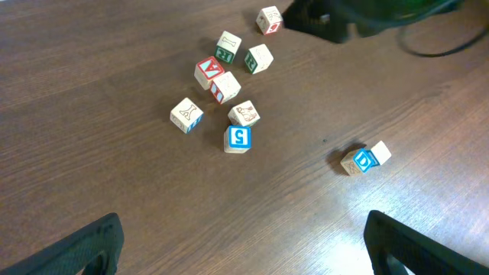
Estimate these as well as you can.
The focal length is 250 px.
Aligning the fingers with the green-printed block seen at (223, 53), as seen in the wrist camera, takes a vertical move of 22 millimetres up.
In this image, the green-printed block seen at (223, 53) sits on the gripper's left.
